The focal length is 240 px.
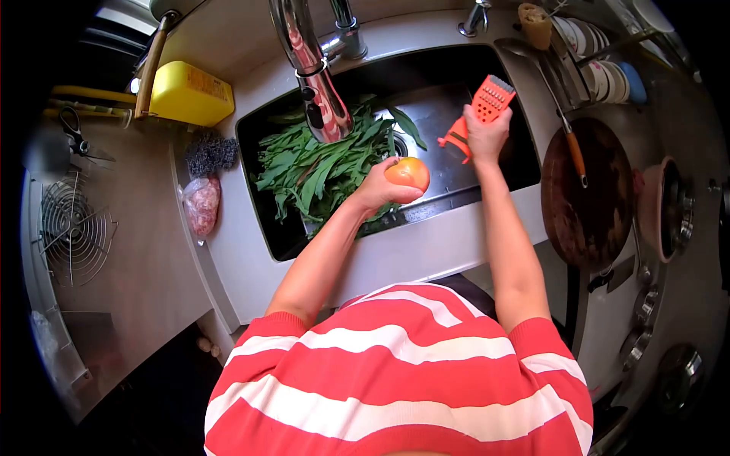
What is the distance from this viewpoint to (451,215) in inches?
16.86

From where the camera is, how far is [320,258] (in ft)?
1.125

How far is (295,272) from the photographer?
13.30 inches

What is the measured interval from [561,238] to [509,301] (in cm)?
23.4

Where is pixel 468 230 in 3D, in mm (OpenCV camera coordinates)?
(174, -15, 431)

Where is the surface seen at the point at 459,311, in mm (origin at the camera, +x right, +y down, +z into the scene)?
(117, 107, 315)

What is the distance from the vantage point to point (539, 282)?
27.7cm

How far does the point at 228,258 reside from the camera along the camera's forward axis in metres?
0.470

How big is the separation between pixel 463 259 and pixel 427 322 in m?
0.216

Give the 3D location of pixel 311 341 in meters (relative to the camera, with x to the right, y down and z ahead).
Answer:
(-0.070, 0.109, 0.223)

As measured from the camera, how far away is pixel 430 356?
21.3 centimetres

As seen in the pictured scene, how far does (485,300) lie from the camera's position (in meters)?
0.417

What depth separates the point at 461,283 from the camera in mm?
439

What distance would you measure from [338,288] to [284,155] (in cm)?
33.6

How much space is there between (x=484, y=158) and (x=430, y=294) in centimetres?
22.4

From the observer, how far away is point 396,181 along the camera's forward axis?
361 millimetres
